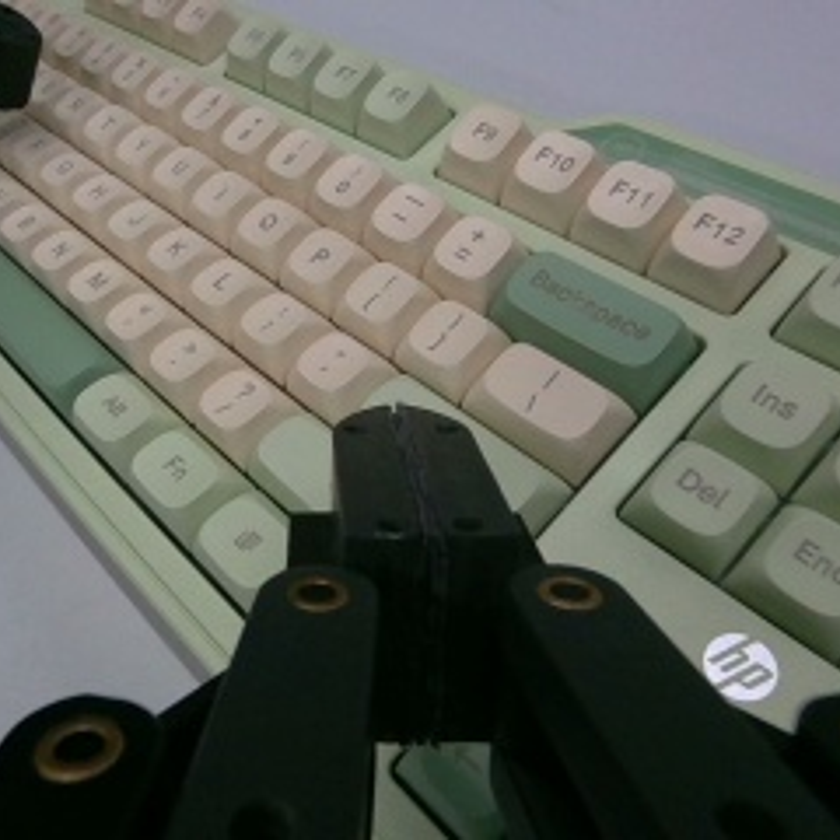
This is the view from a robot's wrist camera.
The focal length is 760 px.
* **the Enter key at (561, 309) distance from viewpoint:** 14.4 cm
* **the Enter key at (561, 309) span across:** 1.8 cm
* **length estimate for the Enter key at (561, 309):** 3.6 cm
* **the green space bar at (64, 358) / the keyboard at (264, 239) distance:** 5.3 cm
